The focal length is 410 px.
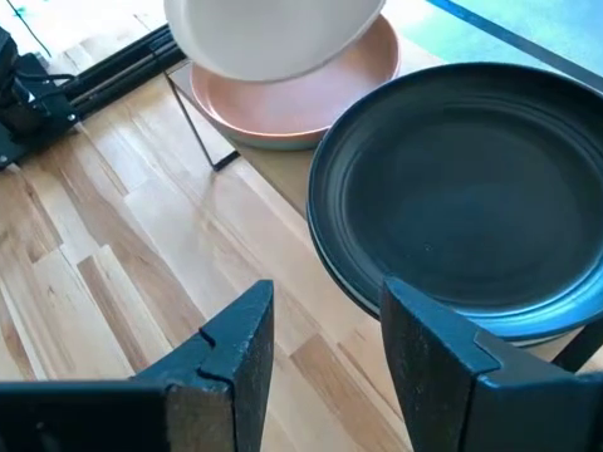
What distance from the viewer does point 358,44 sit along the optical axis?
0.389 meters

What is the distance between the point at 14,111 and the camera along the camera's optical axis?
1.750ft

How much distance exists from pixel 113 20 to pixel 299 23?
0.575m

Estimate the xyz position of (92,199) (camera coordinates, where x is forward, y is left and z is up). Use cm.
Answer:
(52.8, 27.6, 3.6)

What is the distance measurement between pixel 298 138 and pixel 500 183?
145 millimetres

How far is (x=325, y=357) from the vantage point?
0.400 m

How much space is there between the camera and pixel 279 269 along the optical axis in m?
0.451

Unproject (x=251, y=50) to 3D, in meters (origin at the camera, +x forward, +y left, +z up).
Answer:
(0.313, 0.039, 0.135)

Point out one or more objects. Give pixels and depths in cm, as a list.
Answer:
- peach-pink plate (295,107): 36.6 cm

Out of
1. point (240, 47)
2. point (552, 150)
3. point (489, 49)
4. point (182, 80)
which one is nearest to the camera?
point (552, 150)

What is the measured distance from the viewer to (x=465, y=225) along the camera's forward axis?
0.826 ft

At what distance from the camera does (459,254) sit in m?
0.243

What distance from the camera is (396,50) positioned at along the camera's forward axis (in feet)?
1.137

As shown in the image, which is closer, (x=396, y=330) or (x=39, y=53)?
(x=396, y=330)

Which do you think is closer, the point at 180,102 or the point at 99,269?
the point at 99,269

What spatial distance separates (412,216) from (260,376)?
0.200 m

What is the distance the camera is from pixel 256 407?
78 mm

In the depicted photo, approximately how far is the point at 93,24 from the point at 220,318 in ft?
2.715
